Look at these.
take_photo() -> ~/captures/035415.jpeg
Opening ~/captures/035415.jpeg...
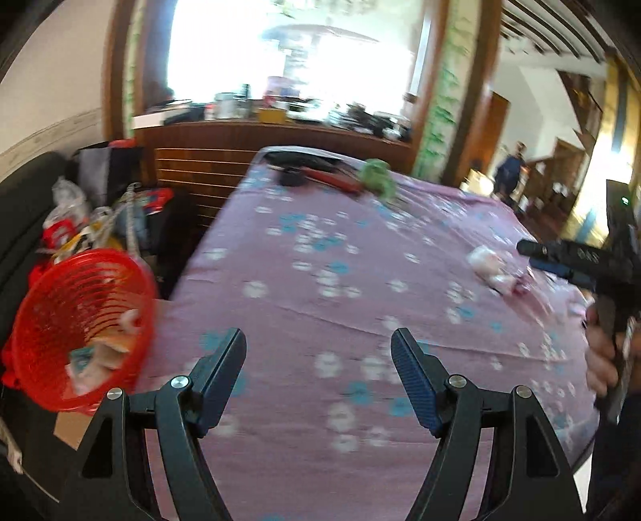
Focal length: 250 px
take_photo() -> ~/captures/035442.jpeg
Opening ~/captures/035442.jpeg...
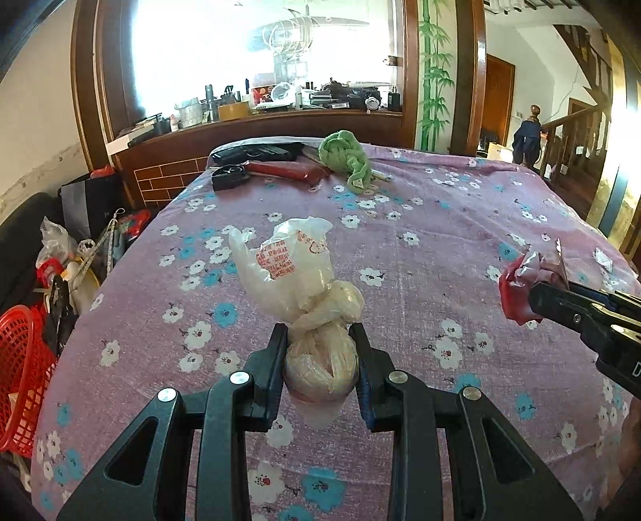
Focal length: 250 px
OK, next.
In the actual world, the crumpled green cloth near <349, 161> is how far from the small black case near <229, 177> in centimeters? 20.1
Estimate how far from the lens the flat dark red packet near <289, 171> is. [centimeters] 37.6
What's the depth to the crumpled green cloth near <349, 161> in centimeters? 37.0
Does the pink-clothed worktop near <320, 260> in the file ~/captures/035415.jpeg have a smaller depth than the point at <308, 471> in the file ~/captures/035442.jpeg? no
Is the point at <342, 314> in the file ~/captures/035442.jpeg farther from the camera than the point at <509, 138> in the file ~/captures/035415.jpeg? no
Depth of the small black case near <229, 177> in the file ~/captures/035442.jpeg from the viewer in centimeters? 38.0
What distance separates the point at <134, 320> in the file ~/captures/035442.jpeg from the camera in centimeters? 17.6
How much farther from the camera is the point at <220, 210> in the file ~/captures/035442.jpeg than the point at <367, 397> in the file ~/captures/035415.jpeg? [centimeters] 13.0
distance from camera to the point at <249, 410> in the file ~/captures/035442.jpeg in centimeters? 6.7
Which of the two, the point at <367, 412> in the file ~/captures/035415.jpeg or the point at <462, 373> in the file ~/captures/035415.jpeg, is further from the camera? point at <462, 373> in the file ~/captures/035415.jpeg
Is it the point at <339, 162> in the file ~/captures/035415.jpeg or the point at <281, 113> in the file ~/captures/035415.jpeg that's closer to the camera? point at <339, 162> in the file ~/captures/035415.jpeg
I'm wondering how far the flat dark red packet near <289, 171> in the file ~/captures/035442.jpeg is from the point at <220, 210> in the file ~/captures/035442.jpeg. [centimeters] 13.0
